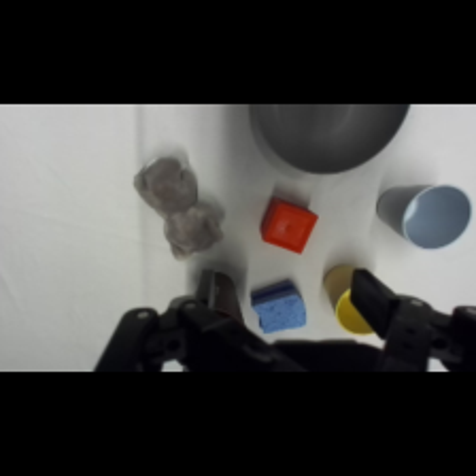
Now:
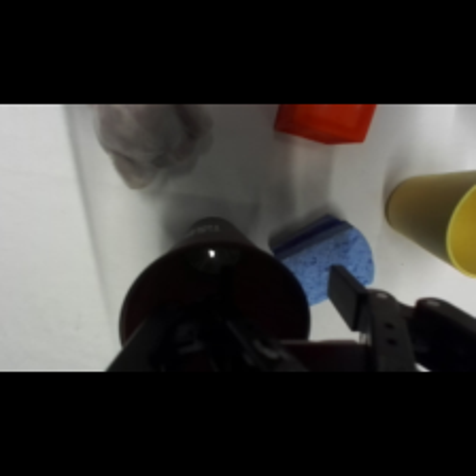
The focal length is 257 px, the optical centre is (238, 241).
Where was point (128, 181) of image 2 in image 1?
[176, 257]
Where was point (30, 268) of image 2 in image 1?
[111, 287]
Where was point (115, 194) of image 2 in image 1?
[166, 254]
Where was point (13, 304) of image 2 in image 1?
[98, 306]
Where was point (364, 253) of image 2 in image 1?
[300, 309]
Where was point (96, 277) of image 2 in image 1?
[147, 297]
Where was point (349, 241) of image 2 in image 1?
[293, 300]
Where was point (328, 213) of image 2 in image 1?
[288, 278]
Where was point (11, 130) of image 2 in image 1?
[117, 216]
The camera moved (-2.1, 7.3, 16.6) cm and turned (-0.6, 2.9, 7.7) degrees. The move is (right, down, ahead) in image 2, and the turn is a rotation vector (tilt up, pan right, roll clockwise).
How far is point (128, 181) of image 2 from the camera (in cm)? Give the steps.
Same point in image 1: (176, 257)
Lens distortion: small
Without the rotation = (176, 257) rotated by (0.6, -2.9, -7.7) degrees = (165, 264)
Disparity in y = 264 - 181 = 83 px
Pixels from centre = 264 - 241 = 23 px
Depth = (focal length * move down - pixels from centre * move ahead) / disparity = (257 * 7.3 - 23 * 16.6) / 83 = (1876.1 - 381.8) / 83 = 1494.3 / 83 = 18.0 cm
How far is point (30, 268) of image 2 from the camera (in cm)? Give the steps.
Same point in image 1: (111, 287)
Lens distortion: small
Without the rotation = (111, 287) rotated by (0.6, -2.9, -7.7) degrees = (102, 303)
Disparity in x = 102 - 30 = 72 px
Pixels from centre = 102 - 238 = -136 px
Depth = (focal length * move right - pixels from centre * move ahead) / disparity = (257 * (-2.1) - (-136) * 16.6) / 72 = (-539.7 - (-2257.6)) / 72 = 1717.9 / 72 = 23.9 cm
